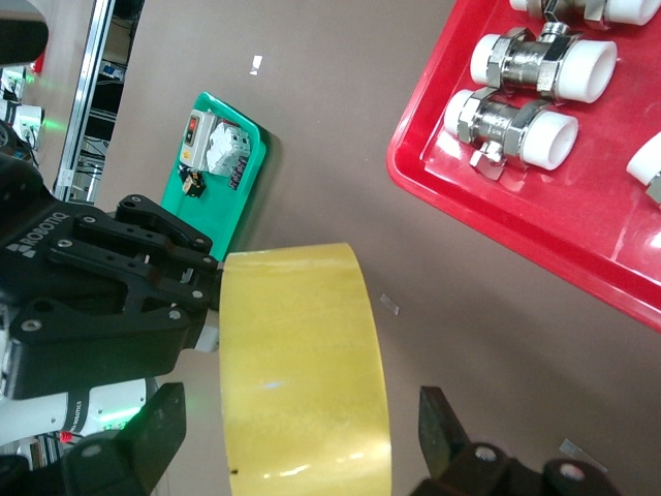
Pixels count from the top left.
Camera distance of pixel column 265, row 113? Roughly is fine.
approx. 65 centimetres
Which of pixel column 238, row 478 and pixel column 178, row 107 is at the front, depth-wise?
pixel column 238, row 478
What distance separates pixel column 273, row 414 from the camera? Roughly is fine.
approx. 12 centimetres
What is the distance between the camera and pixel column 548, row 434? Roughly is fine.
approx. 32 centimetres
